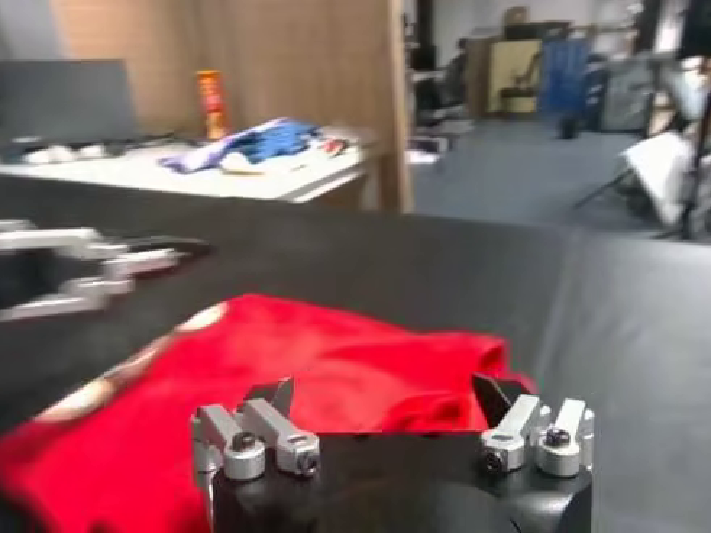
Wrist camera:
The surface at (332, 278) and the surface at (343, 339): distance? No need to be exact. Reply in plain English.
Going straight from the surface at (332, 278) to the surface at (343, 339) covers 19 centimeters.
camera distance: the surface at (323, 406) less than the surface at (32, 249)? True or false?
false
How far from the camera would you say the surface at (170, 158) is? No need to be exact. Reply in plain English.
The distance between the lens and the surface at (170, 158) is 119 centimeters.
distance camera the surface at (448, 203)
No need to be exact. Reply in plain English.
The surface at (448, 203) lies at roughly 349 centimeters from the camera.
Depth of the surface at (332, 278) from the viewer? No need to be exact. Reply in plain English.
In this image, the depth of the surface at (332, 278) is roughly 51 centimeters.
